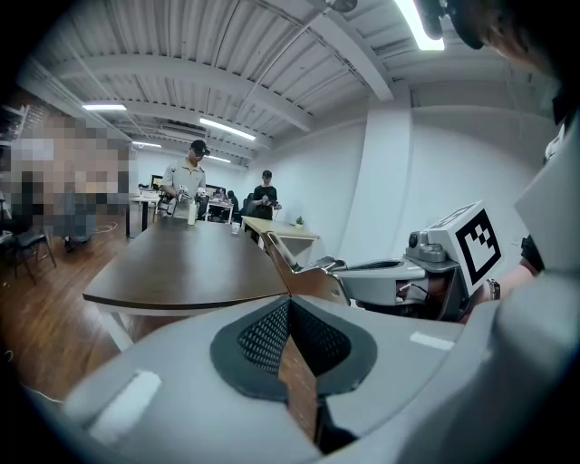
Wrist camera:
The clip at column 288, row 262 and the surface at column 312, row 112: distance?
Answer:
My estimate is 3.09 m.
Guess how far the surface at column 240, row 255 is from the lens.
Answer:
Its depth is about 0.75 m.
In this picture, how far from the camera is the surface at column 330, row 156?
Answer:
About 2.04 m.
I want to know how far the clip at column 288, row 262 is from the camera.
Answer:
Depth: 0.16 m.
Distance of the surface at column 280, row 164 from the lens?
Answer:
3.31 m, roughly.
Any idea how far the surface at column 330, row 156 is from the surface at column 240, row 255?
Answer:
~2.07 m
